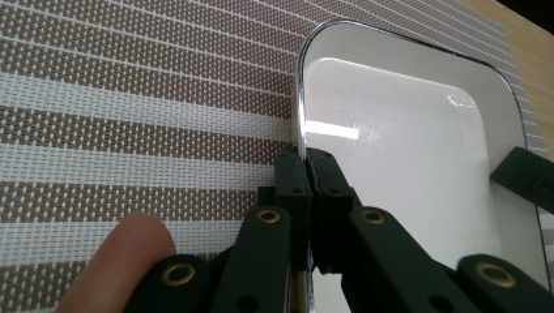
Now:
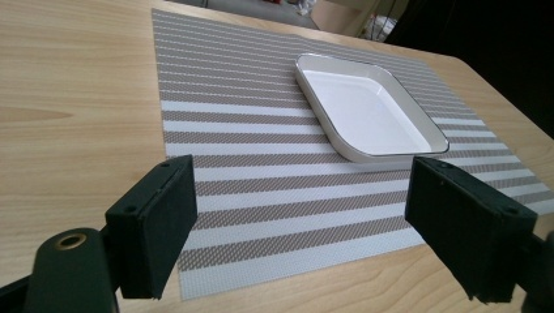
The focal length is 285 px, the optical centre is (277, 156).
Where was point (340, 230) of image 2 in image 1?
out of view
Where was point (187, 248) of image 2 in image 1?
out of view
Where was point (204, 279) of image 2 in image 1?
out of view
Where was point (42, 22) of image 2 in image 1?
out of view
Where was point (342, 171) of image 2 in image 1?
hidden
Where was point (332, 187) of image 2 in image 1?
out of view
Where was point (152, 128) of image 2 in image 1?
out of view
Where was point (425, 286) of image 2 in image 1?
out of view
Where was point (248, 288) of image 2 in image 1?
out of view
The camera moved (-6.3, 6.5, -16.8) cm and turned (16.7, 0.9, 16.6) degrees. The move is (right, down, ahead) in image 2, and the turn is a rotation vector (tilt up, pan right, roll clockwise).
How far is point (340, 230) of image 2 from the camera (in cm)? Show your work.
In image 1: out of view, so can't triangulate
Estimated depth: about 20.6 cm
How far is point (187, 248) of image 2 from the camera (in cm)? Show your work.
In image 1: out of view, so can't triangulate
Estimated depth: about 16.0 cm
